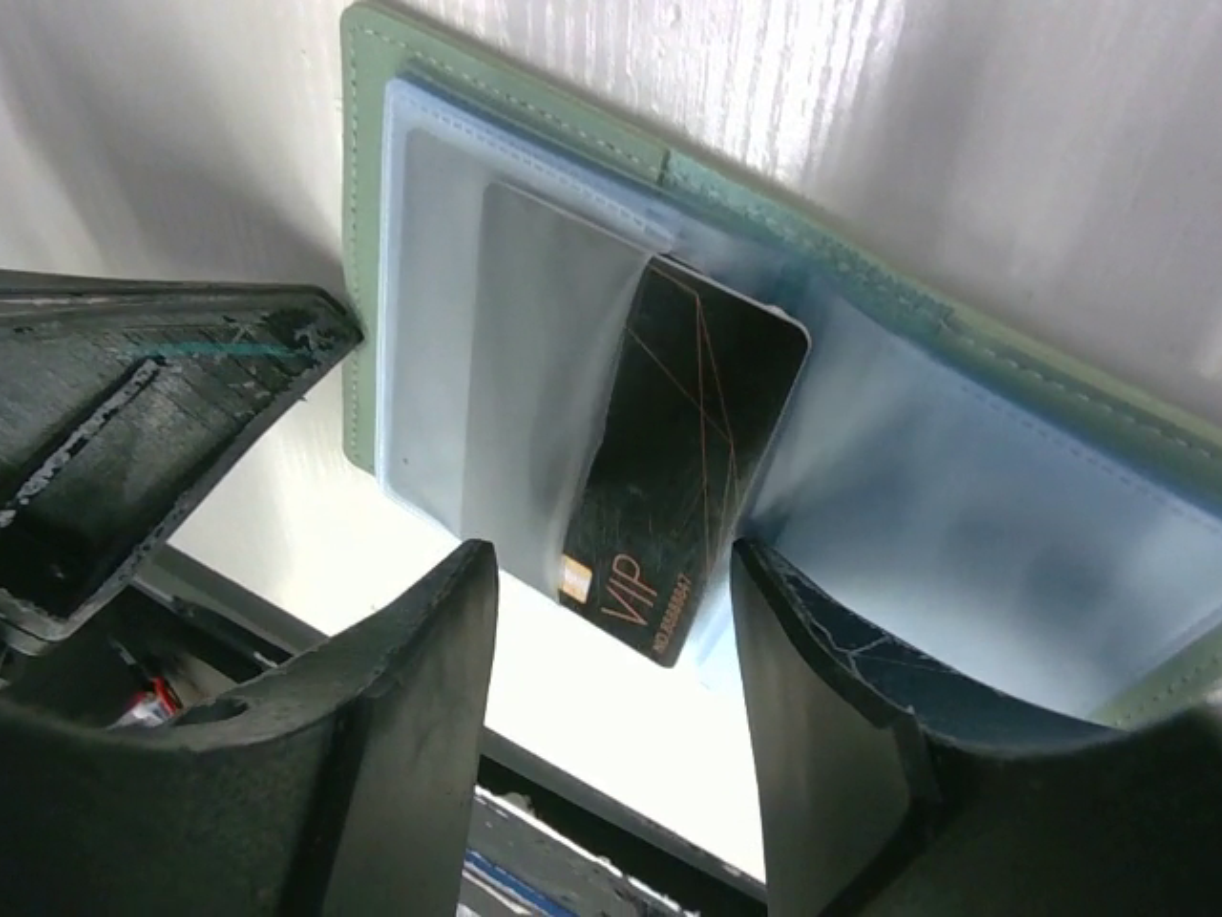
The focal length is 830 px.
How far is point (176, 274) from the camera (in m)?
0.200
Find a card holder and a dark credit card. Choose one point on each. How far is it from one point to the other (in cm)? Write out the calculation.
Card holder: pixel (1068, 535), depth ≈ 11.4 cm
Dark credit card: pixel (713, 352), depth ≈ 12.3 cm
Offset across the image ≈ 5.5 cm
Depth offset = 12.3 − 11.4 = 0.9 cm
Distance = √(offset across the image² + depth offset²) = √(5.5² + 0.9²) = 5.6 cm
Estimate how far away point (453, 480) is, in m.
0.176
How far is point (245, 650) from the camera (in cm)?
32.6
